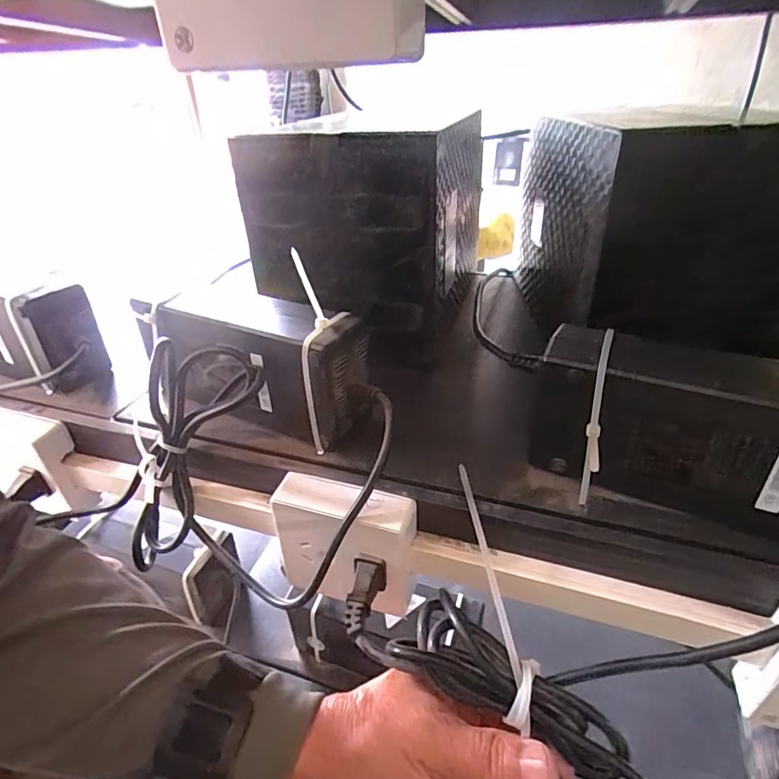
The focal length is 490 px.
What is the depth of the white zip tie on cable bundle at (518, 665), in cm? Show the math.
Endpoints: (465, 469), (515, 729)
True size ≈ 14.5 cm
Size in the image = √((515 - 465)² + (729 - 469)²) = 265 px
Distance from the camera = focal length × true size / size in the image = 490 × 14.5 / 265 = 26.8 cm
